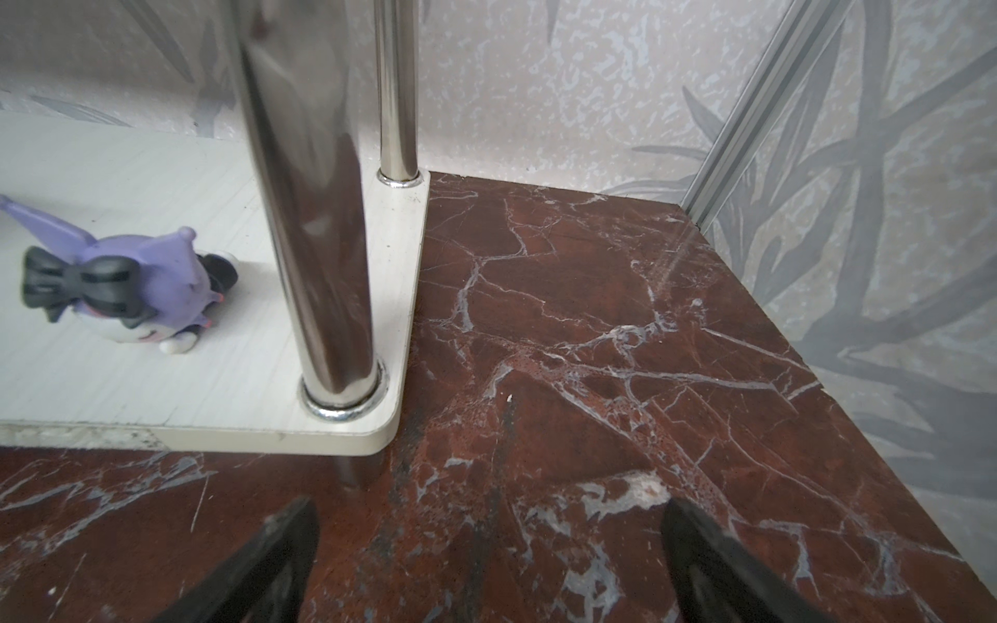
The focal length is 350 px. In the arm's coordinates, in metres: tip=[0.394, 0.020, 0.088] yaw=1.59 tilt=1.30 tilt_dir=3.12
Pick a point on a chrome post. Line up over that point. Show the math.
Chrome post: at (396, 22)
Going straight down, the gripper lands at: (455, 590)
Offset right in the picture ≈ -0.054 m
Offset up in the picture ≈ 0.195 m
Picture right, in the arm's axes = (cos(yaw), sin(yaw)) = (cos(1.59), sin(1.59)) = (-0.019, 1.000)
Picture up, in the arm's axes = (-sin(yaw), cos(yaw)) = (-1.000, -0.019)
Move = offset right × picture right + offset up × picture up = -0.054 × (-0.019, 1.000) + 0.195 × (-1.000, -0.019) = (-0.194, -0.058) m
Target = tip + move = (0.394, 0.020) + (-0.194, -0.058) = (0.200, -0.038) m
Distance to move = √((-0.194)² + (-0.058)²) = 0.202 m
Lined up before moving (within 0.02 m)? 0.202 ≥ 0.02, so no
